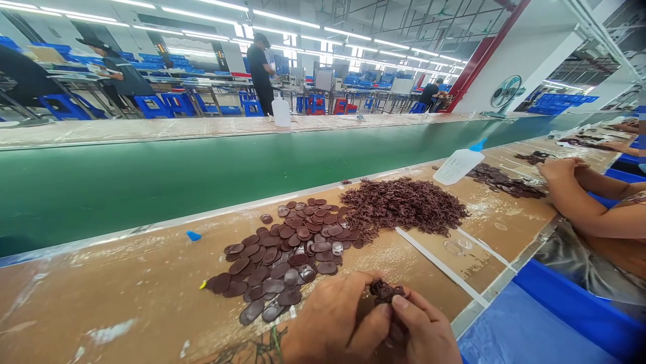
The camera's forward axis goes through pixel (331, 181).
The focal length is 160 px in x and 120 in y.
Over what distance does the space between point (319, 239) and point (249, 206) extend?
0.698ft

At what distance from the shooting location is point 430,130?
5.529 feet

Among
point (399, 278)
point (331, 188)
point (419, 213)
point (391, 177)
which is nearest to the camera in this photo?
point (399, 278)

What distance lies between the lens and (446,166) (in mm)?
528

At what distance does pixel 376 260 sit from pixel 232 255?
10.62 inches

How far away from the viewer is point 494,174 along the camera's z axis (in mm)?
644

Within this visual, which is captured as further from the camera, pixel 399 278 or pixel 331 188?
pixel 331 188

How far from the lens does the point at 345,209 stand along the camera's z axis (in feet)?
1.34

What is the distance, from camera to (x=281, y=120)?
919 millimetres

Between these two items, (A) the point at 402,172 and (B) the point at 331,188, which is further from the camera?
(A) the point at 402,172

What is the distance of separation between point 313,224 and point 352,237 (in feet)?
0.30

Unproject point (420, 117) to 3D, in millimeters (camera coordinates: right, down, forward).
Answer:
(937, -895, 1645)

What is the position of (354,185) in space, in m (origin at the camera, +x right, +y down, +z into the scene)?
(0.072, 0.014, 0.499)

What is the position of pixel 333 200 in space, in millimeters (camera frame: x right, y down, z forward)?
(5, 68, 426)

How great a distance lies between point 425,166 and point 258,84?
318.2cm

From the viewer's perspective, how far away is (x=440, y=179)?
56.2 centimetres

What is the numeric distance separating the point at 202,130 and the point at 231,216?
729 mm

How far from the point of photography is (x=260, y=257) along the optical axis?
282 mm

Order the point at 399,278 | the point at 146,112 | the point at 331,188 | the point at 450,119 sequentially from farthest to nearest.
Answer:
the point at 146,112 > the point at 450,119 > the point at 331,188 > the point at 399,278

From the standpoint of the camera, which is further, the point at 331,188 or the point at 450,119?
the point at 450,119

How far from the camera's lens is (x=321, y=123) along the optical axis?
3.521 feet

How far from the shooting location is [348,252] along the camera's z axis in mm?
313

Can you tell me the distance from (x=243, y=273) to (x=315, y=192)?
0.898 feet
